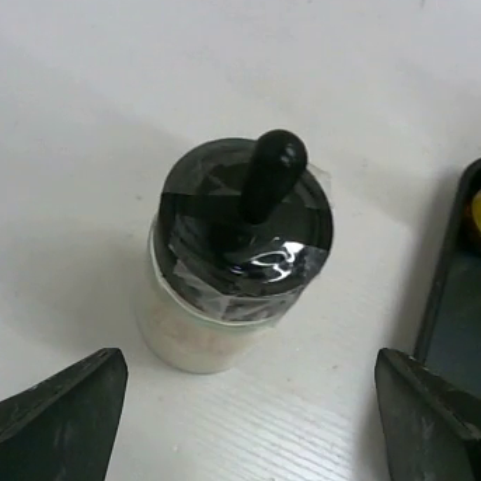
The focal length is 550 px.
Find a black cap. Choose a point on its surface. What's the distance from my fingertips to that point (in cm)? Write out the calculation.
Where the fingertips would meet: at (248, 361), depth ≈ 14.9 cm
Black cap: at (243, 229), depth ≈ 18.2 cm
Ahead = object depth - fingertip depth = 18.2 - 14.9 = 3.3 cm
Right of the fingertips ≈ -0.3 cm
Down from the fingertips ≈ -4.0 cm
Distance = √(ahead² + right² + down²) = √(3.3² + (-0.3)² + (-4.0)²) = 5.2 cm
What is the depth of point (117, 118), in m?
0.313
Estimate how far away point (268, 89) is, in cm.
35.1
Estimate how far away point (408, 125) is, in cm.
37.3
